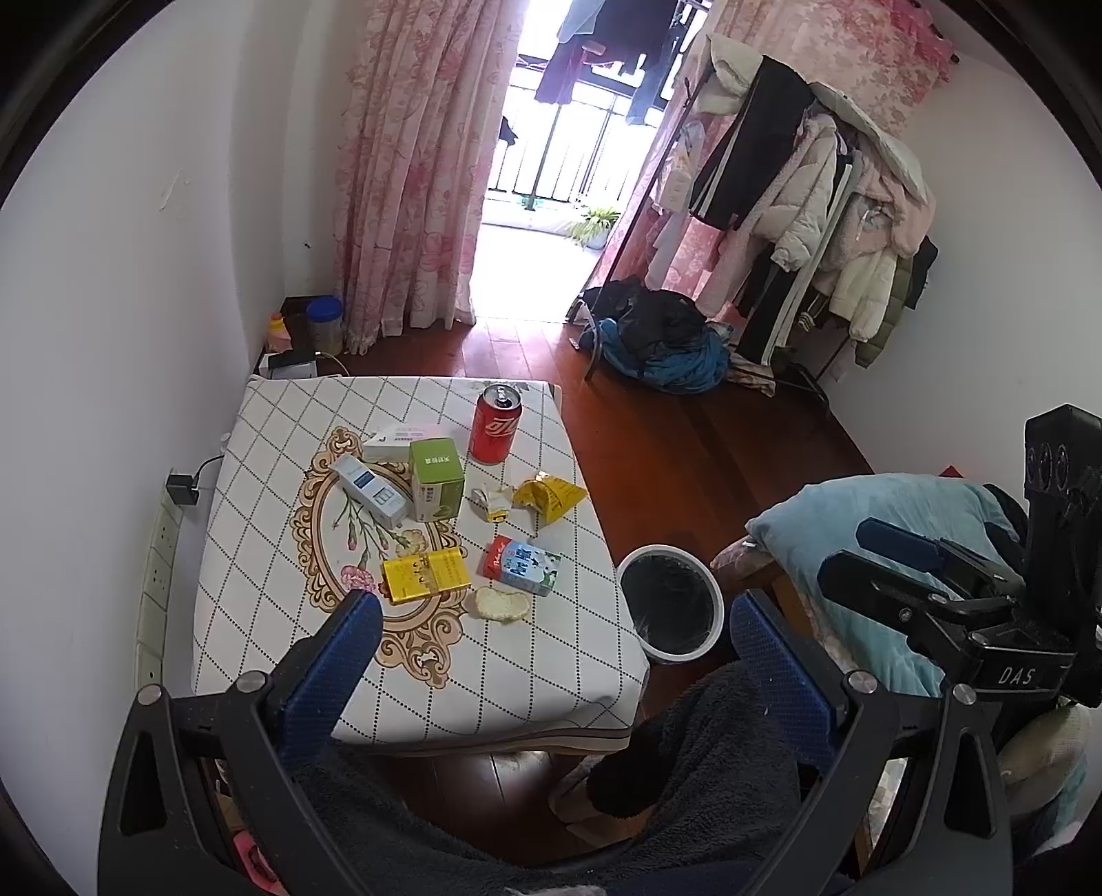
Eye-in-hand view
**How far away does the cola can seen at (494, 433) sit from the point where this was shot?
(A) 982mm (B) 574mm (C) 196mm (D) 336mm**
B

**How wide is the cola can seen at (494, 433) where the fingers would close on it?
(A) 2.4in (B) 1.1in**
A

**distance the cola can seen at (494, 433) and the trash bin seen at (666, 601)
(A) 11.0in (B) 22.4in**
B

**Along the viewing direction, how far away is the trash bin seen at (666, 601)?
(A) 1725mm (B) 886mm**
B

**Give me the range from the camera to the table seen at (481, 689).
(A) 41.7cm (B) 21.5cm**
A

